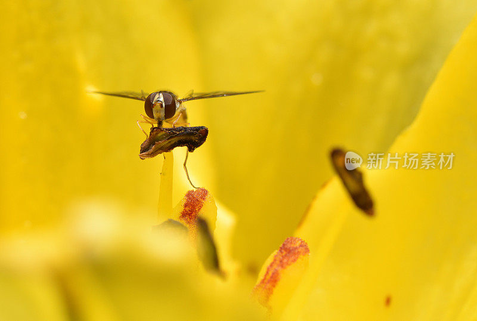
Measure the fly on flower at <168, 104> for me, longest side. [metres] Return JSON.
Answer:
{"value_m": 0.017}
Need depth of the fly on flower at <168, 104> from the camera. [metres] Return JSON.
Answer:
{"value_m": 0.104}
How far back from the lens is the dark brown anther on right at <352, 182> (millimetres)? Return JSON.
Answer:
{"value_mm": 107}
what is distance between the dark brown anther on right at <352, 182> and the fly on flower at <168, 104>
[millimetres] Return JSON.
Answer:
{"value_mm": 21}
